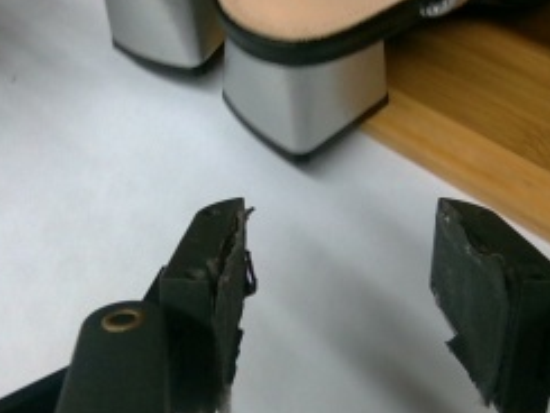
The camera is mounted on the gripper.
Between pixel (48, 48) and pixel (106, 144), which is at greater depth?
From the camera's viewpoint, the farther of pixel (48, 48) and pixel (106, 144) is pixel (48, 48).
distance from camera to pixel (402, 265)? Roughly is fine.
The distance from the camera to pixel (402, 265) comes out to 0.17 m.
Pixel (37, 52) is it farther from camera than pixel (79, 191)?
yes
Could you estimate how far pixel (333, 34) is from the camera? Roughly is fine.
Pixel (333, 34) has a depth from the camera of 0.14 m.
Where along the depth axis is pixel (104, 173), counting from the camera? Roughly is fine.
Measured from the camera, pixel (104, 173) is 0.20 m away.
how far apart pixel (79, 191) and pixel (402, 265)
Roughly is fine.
The distance of pixel (79, 191) from pixel (402, 265) is about 0.13 m.
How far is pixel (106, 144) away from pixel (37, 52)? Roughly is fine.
The direct distance between pixel (106, 144) and pixel (37, 52) works out to 0.07 m.
